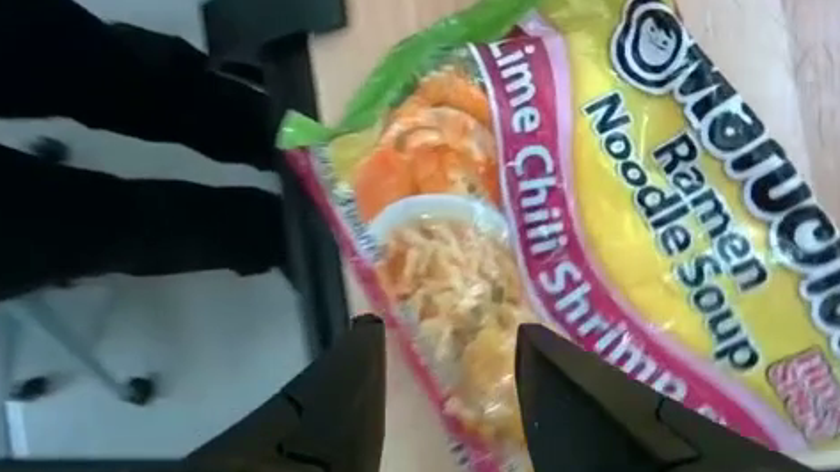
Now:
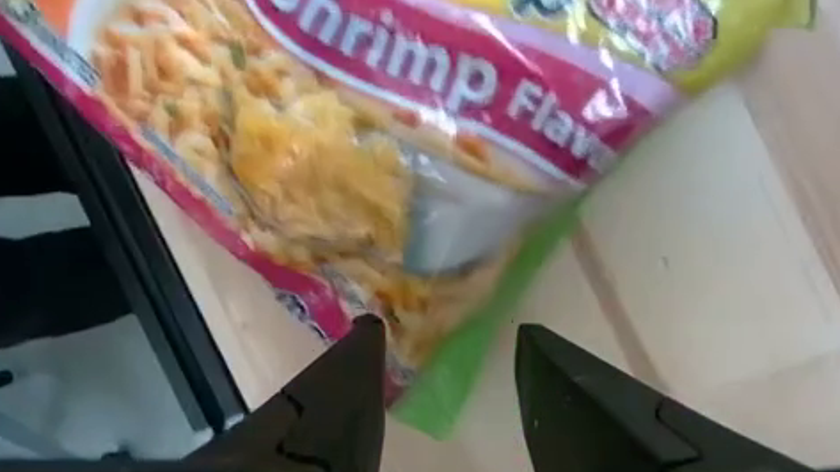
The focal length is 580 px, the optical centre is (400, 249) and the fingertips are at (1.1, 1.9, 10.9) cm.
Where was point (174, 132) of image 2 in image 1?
[424, 315]
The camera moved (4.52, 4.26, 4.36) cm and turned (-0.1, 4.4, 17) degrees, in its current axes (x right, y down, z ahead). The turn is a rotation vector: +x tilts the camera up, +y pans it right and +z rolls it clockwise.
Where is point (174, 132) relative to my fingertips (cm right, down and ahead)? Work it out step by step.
Match in image 1: (424, 315)
Lens distortion: small
Without the rotation = (424, 315) rotated by (0.1, -4.4, -17) degrees = (398, 311)
Disparity in x = 398 - 174 = 224 px
Pixels from centre = 398 - 400 = -2 px
Depth = (focal length · move right - pixels from centre · move ahead) / disparity = (580 · 4.52 - (-2) · 4.36) / 224 = (2621.6 - (-8.72)) / 224 = 2630.32 / 224 = 11.7 cm
Right of the camera = (x - centre x) · depth / focal length = (174 - 400) · 11.7 / 580 = -4.6 cm
Down from the camera = (y - centre y) · depth / focal length = (132 - 249) · 11.7 / 580 = -2.4 cm
Offset = (right, down, depth) - fingertips = (-4.6, -2.4, 11.7) - (1.1, 1.9, 10.9) = (-5.7, -4.3, 0.8) cm
Between the fingers? no
